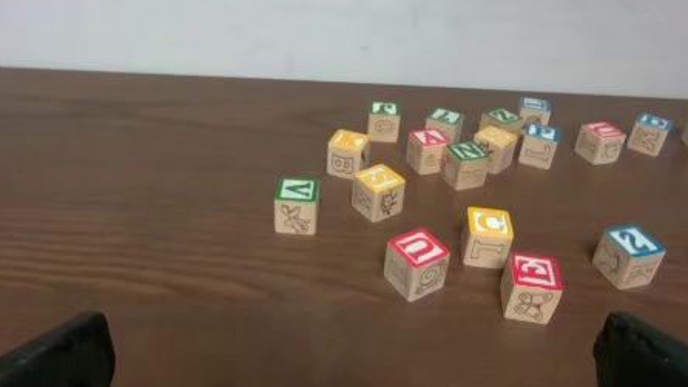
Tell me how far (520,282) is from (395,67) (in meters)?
0.374

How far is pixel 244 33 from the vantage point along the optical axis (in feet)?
1.924

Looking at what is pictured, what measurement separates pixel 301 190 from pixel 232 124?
0.181m

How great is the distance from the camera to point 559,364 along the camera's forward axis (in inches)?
11.49

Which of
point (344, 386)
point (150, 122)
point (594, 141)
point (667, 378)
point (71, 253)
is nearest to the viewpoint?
point (667, 378)

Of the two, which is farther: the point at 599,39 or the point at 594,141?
the point at 599,39

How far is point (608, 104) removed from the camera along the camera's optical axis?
601 mm

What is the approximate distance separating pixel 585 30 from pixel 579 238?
1.045 ft

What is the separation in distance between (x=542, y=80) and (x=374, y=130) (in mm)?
266

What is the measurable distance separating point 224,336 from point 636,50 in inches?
22.83

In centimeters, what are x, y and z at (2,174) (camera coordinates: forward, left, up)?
(42.5, 29.0, 1.6)

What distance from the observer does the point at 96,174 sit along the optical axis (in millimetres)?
430

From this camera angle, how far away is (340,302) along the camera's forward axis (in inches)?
12.74

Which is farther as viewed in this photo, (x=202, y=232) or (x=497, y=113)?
(x=497, y=113)

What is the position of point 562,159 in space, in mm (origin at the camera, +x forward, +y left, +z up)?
(483, -213, 33)

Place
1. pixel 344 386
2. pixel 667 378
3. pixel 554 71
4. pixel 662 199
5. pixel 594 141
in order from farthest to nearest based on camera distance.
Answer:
pixel 554 71, pixel 594 141, pixel 662 199, pixel 344 386, pixel 667 378

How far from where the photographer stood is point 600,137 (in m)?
0.466

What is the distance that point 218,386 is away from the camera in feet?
0.896

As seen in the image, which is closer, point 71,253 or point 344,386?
point 344,386

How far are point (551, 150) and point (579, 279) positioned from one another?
0.149 m

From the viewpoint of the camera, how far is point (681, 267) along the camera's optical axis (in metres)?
0.364

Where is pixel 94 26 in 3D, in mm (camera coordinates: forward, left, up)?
(584, 295, 198)

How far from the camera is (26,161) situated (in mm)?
444
